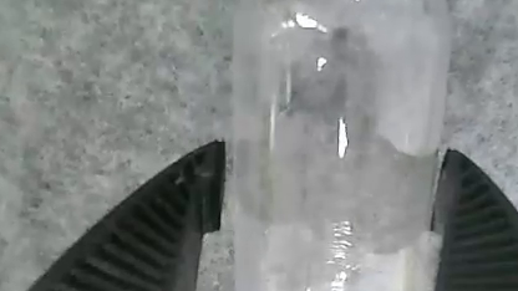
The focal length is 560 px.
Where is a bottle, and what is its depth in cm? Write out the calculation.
Location: (343, 29)
Opposite edges: (234, 112), (442, 114)
Size in the image = √((442 - 234)² + (114 - 112)²) = 208 px
Real size ≈ 5.1 cm
Distance = focal length × real size / size in the image = 560 × 5.1 / 208 = 13.7 cm
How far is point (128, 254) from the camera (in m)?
0.10
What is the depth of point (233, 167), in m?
0.14
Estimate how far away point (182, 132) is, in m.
0.14
